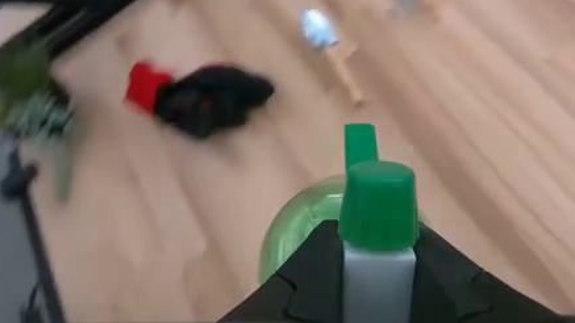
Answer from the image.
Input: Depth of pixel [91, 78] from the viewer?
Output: approx. 65.0 centimeters
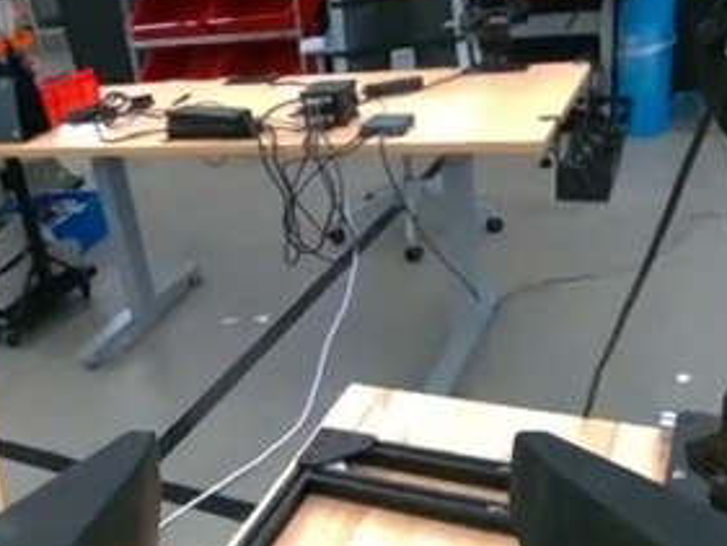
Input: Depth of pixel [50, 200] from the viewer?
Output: approx. 343.2 centimeters
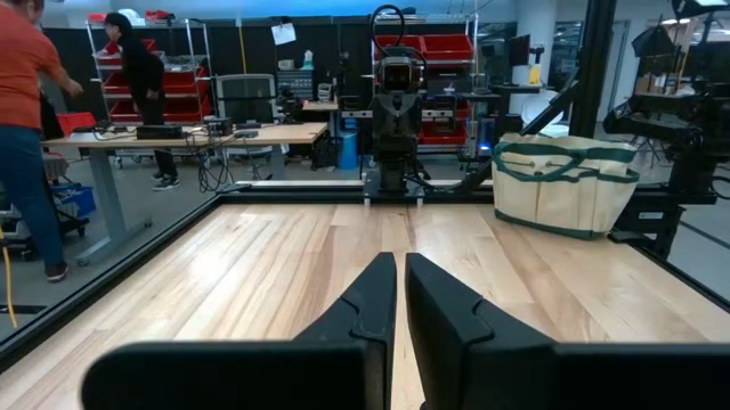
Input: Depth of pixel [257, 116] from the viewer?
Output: approx. 313.8 centimeters
